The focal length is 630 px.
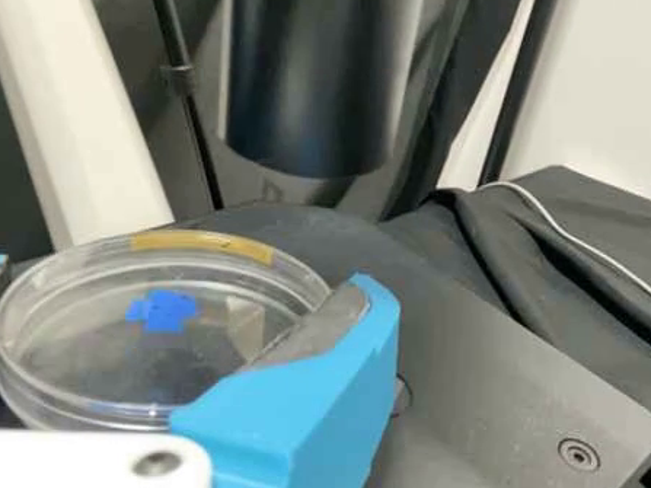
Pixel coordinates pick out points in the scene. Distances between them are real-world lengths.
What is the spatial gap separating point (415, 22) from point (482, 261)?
505mm

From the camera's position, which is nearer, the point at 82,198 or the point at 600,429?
the point at 600,429

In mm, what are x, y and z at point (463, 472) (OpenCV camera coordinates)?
(39, 65, 179)

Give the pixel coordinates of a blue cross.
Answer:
(166, 308)

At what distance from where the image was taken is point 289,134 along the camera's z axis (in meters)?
0.144

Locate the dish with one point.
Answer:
[109, 354]

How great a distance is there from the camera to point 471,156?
0.997 m

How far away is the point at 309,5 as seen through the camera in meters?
0.132

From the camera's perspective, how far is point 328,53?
0.136 meters

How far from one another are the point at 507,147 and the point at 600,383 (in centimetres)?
79.4

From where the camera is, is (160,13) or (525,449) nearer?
(525,449)

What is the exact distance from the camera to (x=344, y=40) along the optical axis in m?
0.136

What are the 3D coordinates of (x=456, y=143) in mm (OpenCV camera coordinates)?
(212, -163, 1010)

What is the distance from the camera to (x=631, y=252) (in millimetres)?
696

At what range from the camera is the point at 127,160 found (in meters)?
0.278

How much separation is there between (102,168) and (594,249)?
1.815 ft

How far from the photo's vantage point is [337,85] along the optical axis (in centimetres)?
13.9

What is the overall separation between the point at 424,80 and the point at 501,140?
0.151 m

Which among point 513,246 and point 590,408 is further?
point 513,246
